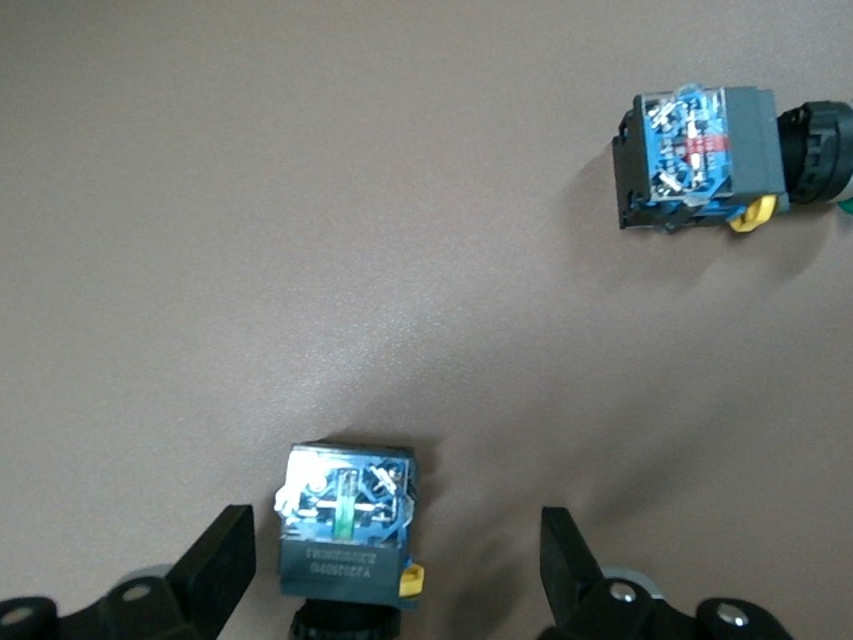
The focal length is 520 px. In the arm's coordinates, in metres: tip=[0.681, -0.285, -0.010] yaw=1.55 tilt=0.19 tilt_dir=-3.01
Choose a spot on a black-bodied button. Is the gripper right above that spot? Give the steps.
Black-bodied button: at (348, 528)
Going straight down, the gripper lands at: (398, 521)
Offset right in the picture ≈ -0.010 m
Offset up in the picture ≈ 0.007 m
Picture right, in the arm's axes = (cos(yaw), sin(yaw)) = (cos(1.55), sin(1.55)) = (0.021, 1.000)
Picture up, in the arm's axes = (-sin(yaw), cos(yaw)) = (-1.000, 0.021)
Move = offset right · picture right + offset up · picture up = -0.010 · (0.021, 1.000) + 0.007 · (-1.000, 0.021) = (-0.007, -0.010) m
Goal = tip + move = (0.681, -0.285) + (-0.007, -0.010) = (0.674, -0.295) m
Distance to move = √((-0.007)² + (-0.010)²) = 0.012 m
Lined up (within 0.02 m)? 0.012 < 0.02, so yes
